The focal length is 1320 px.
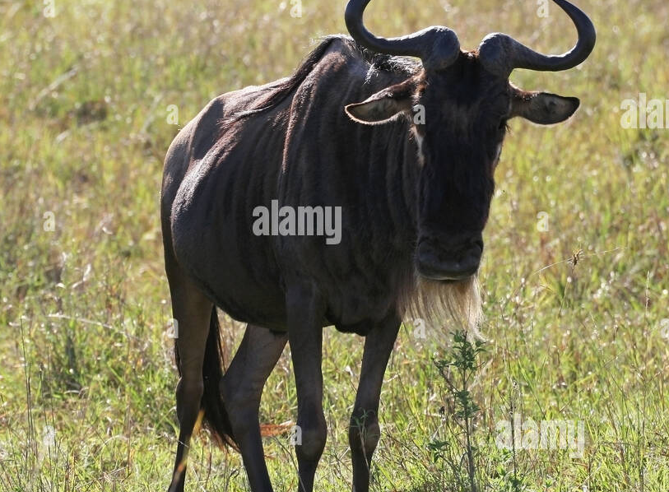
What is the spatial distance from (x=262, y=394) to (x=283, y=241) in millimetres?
1222

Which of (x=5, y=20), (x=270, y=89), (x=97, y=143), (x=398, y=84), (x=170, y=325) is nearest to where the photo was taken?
(x=398, y=84)

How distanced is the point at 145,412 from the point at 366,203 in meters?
1.89

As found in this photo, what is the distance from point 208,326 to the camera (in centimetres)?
563

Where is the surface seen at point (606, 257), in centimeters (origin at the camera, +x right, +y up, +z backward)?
(149, -7, -729)

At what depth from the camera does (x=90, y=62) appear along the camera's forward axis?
10.2 m

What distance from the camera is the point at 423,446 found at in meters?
5.17

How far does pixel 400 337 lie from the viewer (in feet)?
20.6

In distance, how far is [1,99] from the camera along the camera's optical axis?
975cm

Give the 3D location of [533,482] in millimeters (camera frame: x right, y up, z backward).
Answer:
(746, -887, -4974)

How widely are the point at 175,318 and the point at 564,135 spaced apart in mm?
4122

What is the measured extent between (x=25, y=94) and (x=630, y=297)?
5159 millimetres

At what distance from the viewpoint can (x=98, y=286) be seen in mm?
6880

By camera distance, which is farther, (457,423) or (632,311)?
(632,311)

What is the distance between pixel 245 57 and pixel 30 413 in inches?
214

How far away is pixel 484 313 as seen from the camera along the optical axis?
578cm

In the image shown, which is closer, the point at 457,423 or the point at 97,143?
the point at 457,423

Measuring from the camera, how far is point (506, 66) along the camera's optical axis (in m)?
4.49

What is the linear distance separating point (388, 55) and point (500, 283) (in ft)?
7.46

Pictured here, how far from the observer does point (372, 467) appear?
5.19m

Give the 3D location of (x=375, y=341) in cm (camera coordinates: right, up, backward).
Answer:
(15, -36, -493)

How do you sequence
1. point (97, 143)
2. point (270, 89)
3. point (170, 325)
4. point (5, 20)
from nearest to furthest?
point (270, 89), point (170, 325), point (97, 143), point (5, 20)
